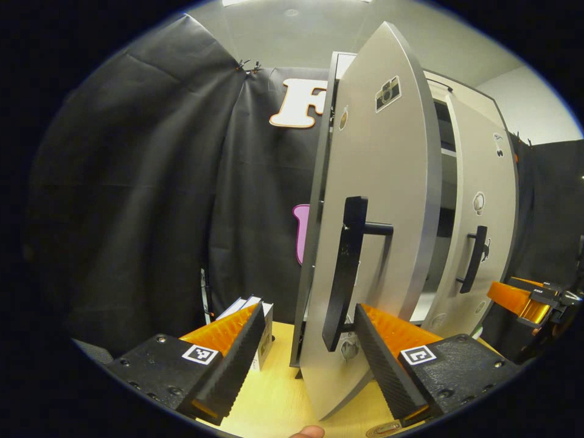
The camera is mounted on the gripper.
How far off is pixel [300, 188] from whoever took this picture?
680 mm.
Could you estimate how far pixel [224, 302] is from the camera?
721 mm.
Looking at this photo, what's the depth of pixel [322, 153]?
321 mm.
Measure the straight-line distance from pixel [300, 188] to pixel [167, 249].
492 mm.
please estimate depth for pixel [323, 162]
320 mm.
